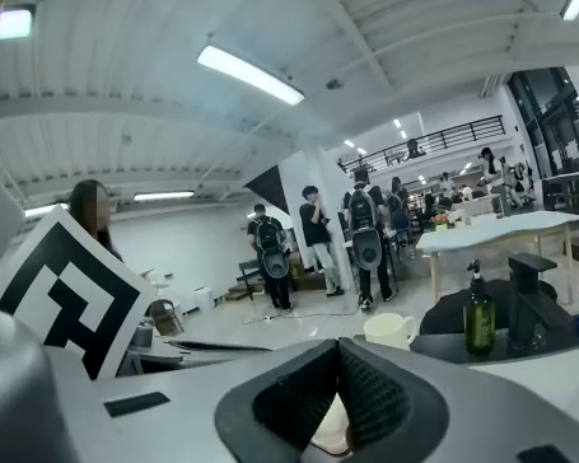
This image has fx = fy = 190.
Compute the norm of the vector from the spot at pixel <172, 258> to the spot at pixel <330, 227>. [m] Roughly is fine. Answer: 4.2 m
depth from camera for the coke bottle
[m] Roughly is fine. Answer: No coke bottle in view, so I can't say.
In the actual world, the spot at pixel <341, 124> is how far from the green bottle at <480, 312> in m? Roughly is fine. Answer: 3.4 m
